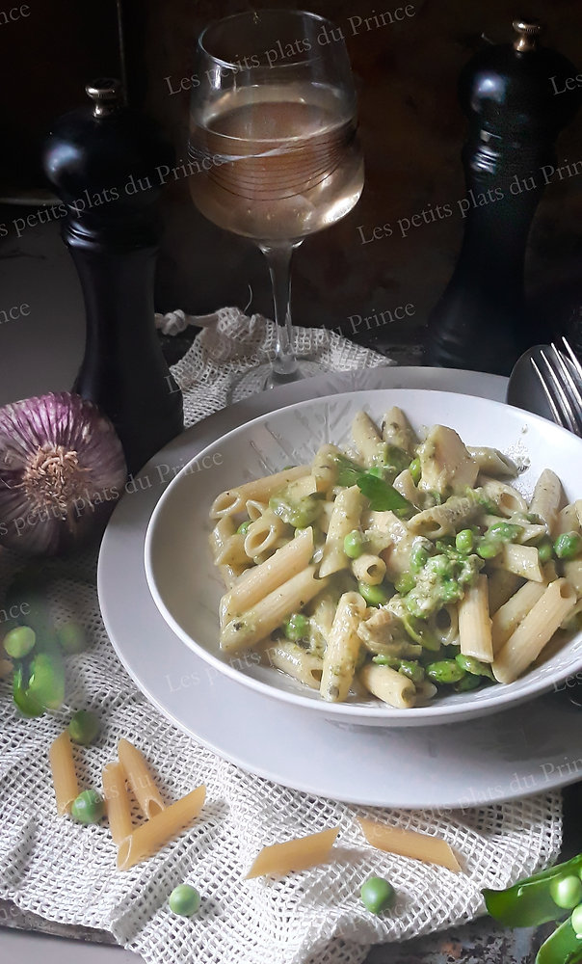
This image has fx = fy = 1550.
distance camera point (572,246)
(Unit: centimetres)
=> 88.0 centimeters
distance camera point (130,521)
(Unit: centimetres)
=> 74.1 centimeters
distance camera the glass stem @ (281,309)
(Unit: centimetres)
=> 84.3 centimeters
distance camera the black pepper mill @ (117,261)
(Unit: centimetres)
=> 74.4 centimeters
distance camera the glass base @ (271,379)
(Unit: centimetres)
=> 86.3 centimeters
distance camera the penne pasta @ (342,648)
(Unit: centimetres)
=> 64.5 centimeters
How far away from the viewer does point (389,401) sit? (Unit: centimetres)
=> 77.0 centimeters
